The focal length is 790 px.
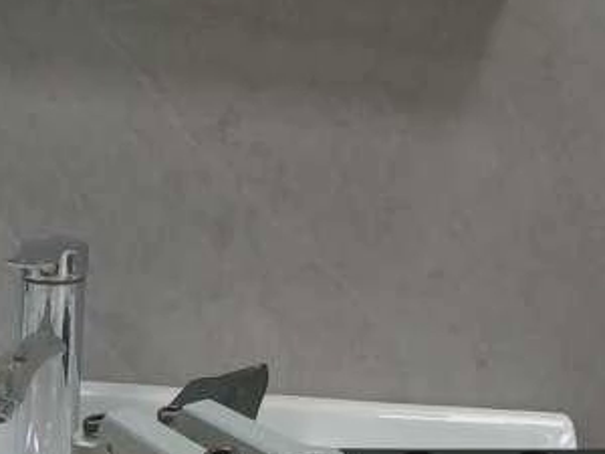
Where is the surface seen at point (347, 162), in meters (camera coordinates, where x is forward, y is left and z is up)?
(0.645, -0.038, 0.053)

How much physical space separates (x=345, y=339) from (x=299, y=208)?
11.6 cm

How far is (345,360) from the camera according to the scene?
66.2cm

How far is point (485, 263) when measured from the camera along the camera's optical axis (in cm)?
65.0

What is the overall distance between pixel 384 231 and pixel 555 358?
0.185 meters

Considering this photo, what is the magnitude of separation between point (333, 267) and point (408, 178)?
96mm

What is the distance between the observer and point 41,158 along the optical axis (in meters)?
0.652

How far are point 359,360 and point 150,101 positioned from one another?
0.885 feet

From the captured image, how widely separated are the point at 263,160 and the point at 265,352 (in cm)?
15.8

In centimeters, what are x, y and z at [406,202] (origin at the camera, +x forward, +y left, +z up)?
(64.7, -8.7, 2.0)

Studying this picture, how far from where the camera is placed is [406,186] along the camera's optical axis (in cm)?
64.6

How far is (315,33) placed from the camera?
635 millimetres

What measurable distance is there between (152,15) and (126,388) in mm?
298

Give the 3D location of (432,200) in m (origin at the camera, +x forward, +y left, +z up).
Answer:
(0.646, -0.108, 0.022)

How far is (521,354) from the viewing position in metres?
0.658

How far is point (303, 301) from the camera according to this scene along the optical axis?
658mm

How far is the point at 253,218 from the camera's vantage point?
2.139 ft

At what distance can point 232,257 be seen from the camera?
0.656 metres
